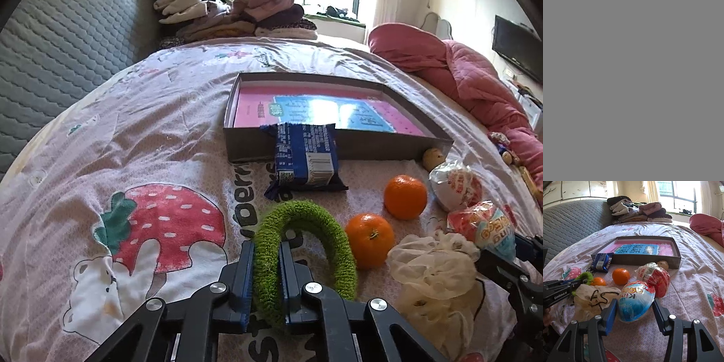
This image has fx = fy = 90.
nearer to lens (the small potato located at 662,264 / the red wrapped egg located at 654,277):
red wrapped egg
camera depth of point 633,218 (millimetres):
1205
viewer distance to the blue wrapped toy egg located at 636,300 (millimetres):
89
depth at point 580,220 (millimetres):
738
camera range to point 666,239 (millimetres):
383
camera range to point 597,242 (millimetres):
514
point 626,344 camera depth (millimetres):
92
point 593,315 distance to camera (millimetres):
110
